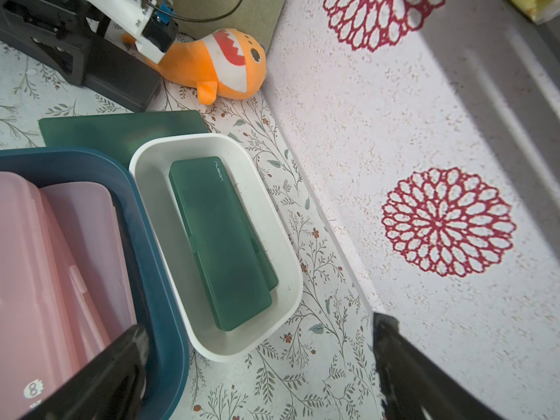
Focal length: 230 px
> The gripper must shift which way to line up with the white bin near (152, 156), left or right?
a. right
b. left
b
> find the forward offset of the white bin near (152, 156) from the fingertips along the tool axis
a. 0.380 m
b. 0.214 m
b
